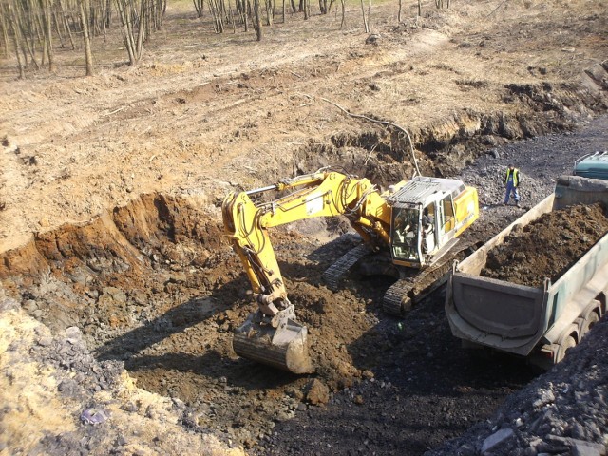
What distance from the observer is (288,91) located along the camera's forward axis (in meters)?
21.2

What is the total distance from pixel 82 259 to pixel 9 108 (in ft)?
33.8

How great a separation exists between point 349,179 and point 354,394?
3760 mm

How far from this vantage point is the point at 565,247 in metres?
10.3

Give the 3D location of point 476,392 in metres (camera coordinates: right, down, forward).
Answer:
(2.49, 2.38, 9.07)

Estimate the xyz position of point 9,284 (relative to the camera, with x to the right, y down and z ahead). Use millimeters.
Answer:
(-5594, 1075, 11930)

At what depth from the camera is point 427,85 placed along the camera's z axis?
2220 centimetres

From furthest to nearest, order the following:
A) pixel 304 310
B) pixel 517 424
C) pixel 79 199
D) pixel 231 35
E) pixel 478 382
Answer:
pixel 231 35 > pixel 79 199 > pixel 304 310 > pixel 478 382 > pixel 517 424

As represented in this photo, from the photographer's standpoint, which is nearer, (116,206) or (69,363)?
(69,363)

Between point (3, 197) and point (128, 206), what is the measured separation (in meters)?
2.77

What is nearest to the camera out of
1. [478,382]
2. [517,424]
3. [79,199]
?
[517,424]

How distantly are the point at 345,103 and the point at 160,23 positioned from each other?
20.2 meters

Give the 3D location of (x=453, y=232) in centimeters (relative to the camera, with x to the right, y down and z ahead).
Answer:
(293, 8, 1227)

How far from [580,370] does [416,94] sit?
1531 centimetres

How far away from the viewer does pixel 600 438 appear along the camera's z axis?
5.84m

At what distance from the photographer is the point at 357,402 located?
9.28 m

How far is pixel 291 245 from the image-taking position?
14.2 m

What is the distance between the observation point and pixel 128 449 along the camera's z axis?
301 inches

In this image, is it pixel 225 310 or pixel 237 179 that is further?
pixel 237 179

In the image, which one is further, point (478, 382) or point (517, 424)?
point (478, 382)

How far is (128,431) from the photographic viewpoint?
26.6ft

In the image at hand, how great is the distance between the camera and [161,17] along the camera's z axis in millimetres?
36062

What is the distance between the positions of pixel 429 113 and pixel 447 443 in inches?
531
